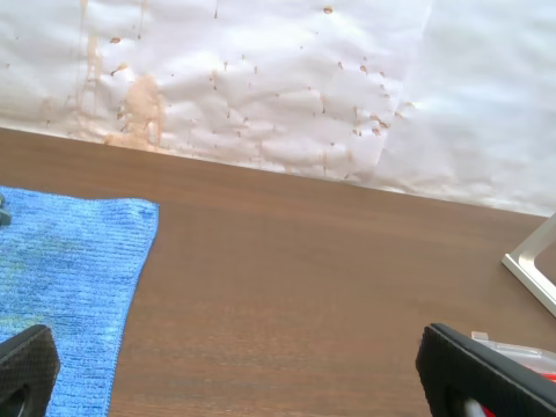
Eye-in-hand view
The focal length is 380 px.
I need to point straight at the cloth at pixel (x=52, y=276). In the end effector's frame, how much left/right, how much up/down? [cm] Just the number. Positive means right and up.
(-17.2, -13.0)
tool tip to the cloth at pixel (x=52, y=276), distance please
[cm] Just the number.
29.0
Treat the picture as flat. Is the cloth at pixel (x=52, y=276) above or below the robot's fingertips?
above
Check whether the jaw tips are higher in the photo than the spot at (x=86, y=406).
yes
